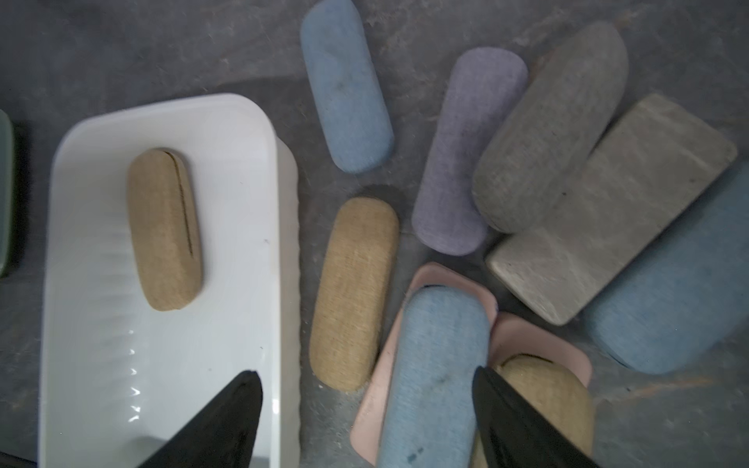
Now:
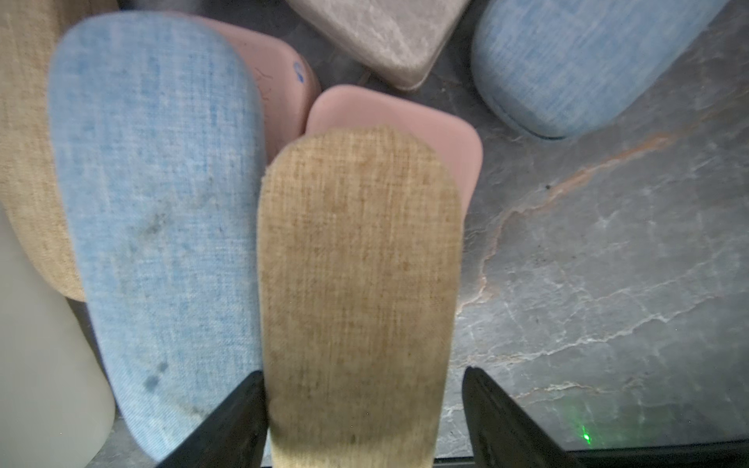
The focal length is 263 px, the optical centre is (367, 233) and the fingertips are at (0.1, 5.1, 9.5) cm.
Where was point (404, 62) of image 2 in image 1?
[555, 322]
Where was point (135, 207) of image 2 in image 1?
[438, 370]
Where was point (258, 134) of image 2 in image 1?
[487, 345]
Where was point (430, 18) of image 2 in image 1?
[569, 307]
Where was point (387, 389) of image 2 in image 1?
out of view
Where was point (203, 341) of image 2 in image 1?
[441, 440]
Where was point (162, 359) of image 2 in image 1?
[421, 445]
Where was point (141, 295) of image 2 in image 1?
[425, 410]
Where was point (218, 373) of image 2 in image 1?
[442, 462]
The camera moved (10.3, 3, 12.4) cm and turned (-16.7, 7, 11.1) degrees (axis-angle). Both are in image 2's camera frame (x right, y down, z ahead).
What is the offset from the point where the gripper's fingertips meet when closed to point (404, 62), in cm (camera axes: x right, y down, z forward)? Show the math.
In image 1: (555, 322)
Lens distortion: small, but non-square pixels can throw off triangulation
Depth by eye ≈ 9.0 cm
Right of the camera ≈ 1.3 cm
Down from the camera ≈ -5.5 cm
Offset = (right, down, depth) - fingertips = (1.3, -5.5, 9.0) - (0.1, 5.1, 9.5) = (1.2, -10.6, -0.5) cm
Between the fingers? no
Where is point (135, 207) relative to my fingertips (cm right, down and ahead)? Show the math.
In image 1: (438, 370)
Lens distortion: small
With the camera's turn undone = (438, 370) rotated by (16.7, -7, -11.1) degrees = (415, 270)
Shift in x = 415 - 135 = 280 px
Pixels from centre = 415 - 367 = 48 px
Depth = (focal length × move right - pixels from centre × move ahead) / shift = (263 × 10.3 - 48 × 12.4) / 280 = (2708.9 - 595.2) / 280 = 2113.7 / 280 = 7.5 cm
Right of the camera = (x - centre x) × depth / focal length = (135 - 367) × 7.5 / 263 = -6.6 cm
Down from the camera = (y - centre y) × depth / focal length = (207 - 233) × 7.5 / 263 = -0.7 cm
Offset = (right, down, depth) - fingertips = (-6.6, -0.7, 7.5) - (0.1, 5.1, 9.5) = (-6.7, -5.8, -2.0) cm
Between the fingers? no
